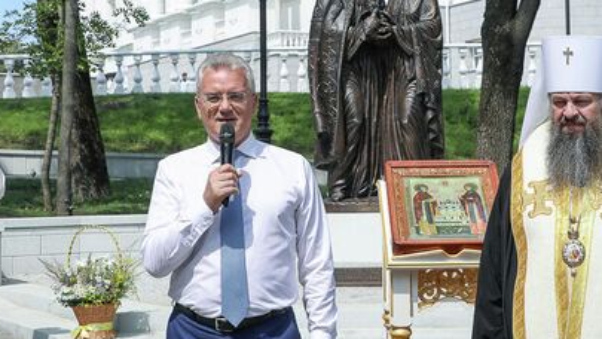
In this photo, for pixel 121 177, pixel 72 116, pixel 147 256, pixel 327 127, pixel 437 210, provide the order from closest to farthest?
pixel 147 256 → pixel 437 210 → pixel 327 127 → pixel 72 116 → pixel 121 177

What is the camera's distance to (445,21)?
3835 centimetres

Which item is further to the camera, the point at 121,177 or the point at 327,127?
the point at 121,177

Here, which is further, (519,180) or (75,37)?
(75,37)

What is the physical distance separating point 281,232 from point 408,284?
268 centimetres

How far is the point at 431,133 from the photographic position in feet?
40.2

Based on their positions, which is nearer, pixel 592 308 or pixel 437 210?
pixel 592 308

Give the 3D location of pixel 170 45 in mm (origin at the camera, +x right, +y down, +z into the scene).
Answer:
(-5704, -5412, 56222)

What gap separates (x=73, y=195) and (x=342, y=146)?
10.8 meters

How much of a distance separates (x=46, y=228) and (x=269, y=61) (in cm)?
1783

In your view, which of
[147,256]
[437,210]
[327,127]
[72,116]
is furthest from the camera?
[72,116]

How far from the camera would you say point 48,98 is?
31.5 metres

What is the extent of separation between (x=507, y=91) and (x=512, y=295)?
34.1 ft

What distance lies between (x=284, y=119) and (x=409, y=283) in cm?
2165

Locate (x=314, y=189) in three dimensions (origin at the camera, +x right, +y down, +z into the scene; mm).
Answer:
(48, 72, 4632)

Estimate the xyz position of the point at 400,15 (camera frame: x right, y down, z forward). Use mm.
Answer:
(945, -1461, 12267)

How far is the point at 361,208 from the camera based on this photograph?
1189 centimetres

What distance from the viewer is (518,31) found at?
591 inches

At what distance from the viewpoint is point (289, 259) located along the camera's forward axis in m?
4.56

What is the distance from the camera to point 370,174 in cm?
1221

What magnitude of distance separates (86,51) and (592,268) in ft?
55.5

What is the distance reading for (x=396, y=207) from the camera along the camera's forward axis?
7259 millimetres

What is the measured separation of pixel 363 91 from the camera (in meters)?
12.1
